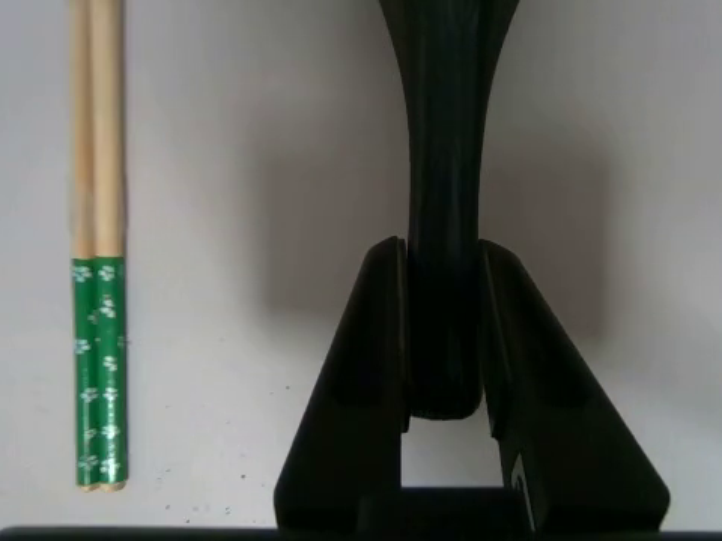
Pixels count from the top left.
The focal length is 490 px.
[request] What's the distance to pixel (617, 326) from the camera position? Use a full sentence.
[reply] The depth of pixel (617, 326) is 152 millimeters.
[request] is the camera less than 100 millimeters away from pixel (646, 160)
[reply] nope
[request] how far away is pixel (701, 167) from pixel (316, 344)
Use a full sentence.
[reply] The distance separating pixel (316, 344) and pixel (701, 167) is roughly 132 millimeters.
[request] Camera-to-pixel (319, 265) range? Use a full sentence.
[reply] Pixel (319, 265) lies at roughly 162 millimeters from the camera.
[request] Give me the depth of pixel (176, 146). Use a full sentence.
[reply] The distance from the camera to pixel (176, 146) is 163 millimeters.
[request] Give the depth of pixel (316, 344) relative to the camera. Use a full sentence.
[reply] The camera is separated from pixel (316, 344) by 166 millimeters.
